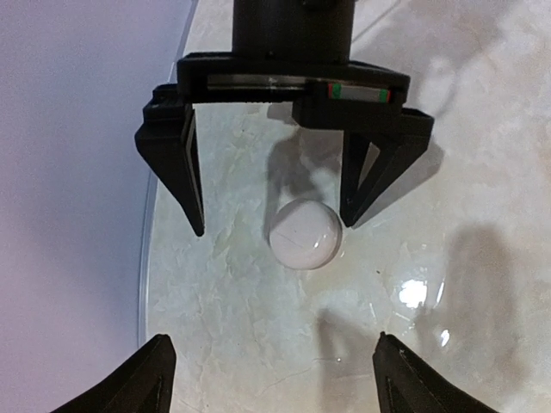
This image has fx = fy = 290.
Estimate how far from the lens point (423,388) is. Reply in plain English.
Around 5.8 centimeters.
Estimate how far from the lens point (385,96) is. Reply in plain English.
Around 11.4 centimeters.
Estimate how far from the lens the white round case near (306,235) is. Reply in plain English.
Around 19.7 centimeters.
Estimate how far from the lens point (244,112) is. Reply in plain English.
Around 28.4 centimeters.
